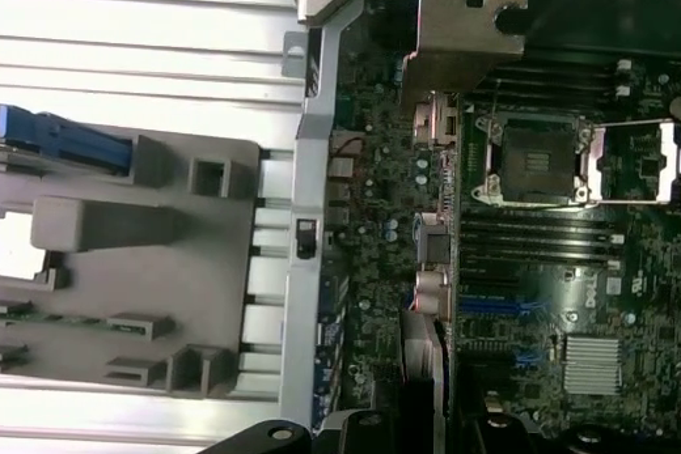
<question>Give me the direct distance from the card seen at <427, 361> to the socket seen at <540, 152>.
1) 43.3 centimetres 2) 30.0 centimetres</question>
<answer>2</answer>
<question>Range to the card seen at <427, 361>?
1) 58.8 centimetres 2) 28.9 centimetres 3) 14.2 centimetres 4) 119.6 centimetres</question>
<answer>3</answer>
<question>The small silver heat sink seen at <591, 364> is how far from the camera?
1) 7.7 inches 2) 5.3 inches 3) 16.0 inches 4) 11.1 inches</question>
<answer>3</answer>
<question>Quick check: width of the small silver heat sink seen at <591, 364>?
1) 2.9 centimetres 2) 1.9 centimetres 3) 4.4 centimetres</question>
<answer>3</answer>
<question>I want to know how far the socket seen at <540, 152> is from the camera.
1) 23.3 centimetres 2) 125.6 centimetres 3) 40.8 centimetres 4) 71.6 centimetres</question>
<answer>3</answer>
